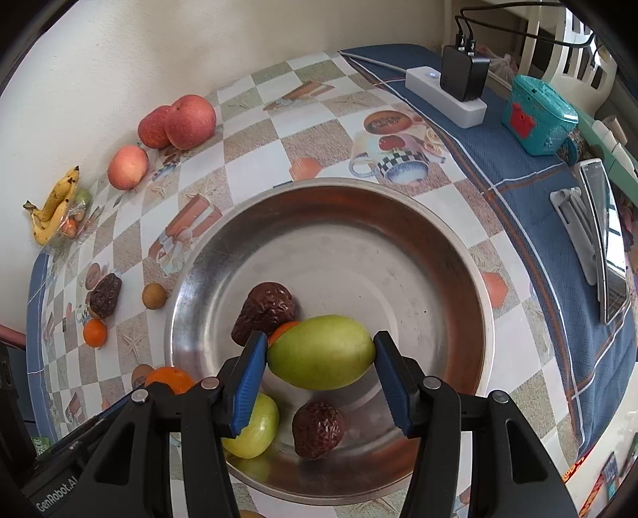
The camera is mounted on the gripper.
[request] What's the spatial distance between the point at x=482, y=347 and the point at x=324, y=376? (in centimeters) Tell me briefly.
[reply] A string stretched from the point at x=482, y=347 to the point at x=324, y=376 would measure 9.7cm.
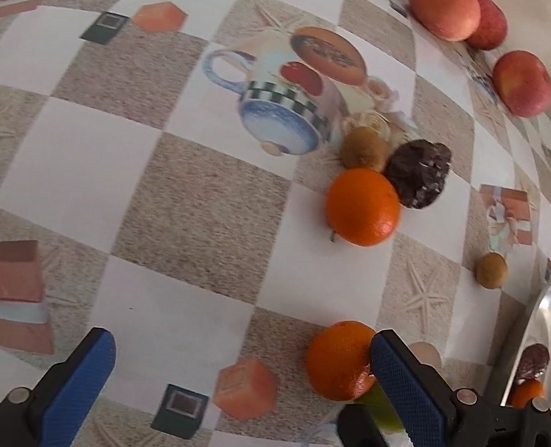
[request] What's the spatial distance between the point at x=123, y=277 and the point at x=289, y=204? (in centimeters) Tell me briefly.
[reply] A string stretched from the point at x=123, y=277 to the point at x=289, y=204 would measure 8.0cm.
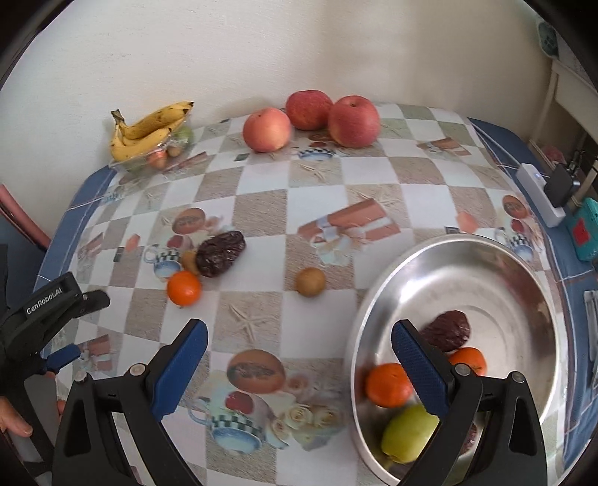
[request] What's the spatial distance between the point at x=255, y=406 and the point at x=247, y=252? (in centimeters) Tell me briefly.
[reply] A string stretched from the point at x=255, y=406 to the point at x=247, y=252 would measure 14.9cm.
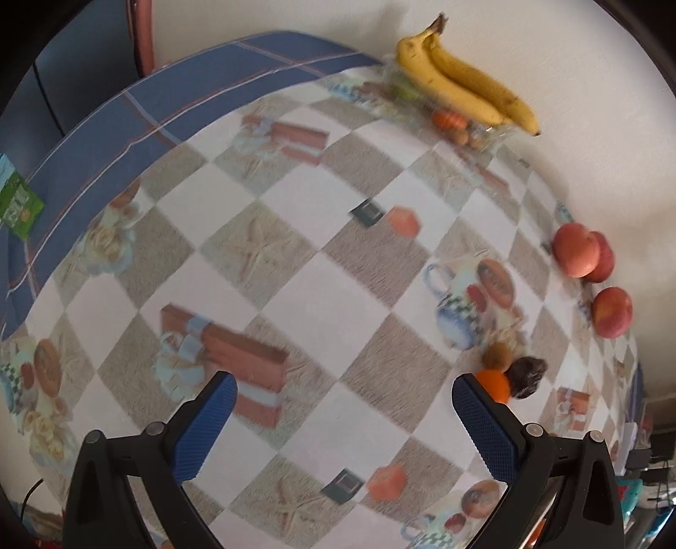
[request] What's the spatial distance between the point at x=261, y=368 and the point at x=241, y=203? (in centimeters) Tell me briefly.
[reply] A string stretched from the point at x=261, y=368 to the point at x=241, y=203 would measure 12.1cm.
